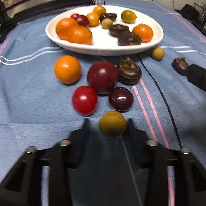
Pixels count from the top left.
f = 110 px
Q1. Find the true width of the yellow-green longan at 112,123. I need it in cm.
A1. I'd put it at 2.7 cm.

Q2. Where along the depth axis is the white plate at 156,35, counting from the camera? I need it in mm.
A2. That's 205 mm.

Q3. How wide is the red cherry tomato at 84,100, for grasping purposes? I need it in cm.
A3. It's about 2.8 cm across.

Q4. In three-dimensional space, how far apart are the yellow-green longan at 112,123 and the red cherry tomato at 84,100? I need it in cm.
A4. Close to 3.7 cm.

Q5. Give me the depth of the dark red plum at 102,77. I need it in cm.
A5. Close to 12.7 cm.

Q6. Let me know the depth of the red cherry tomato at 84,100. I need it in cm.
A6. That's 11.7 cm.

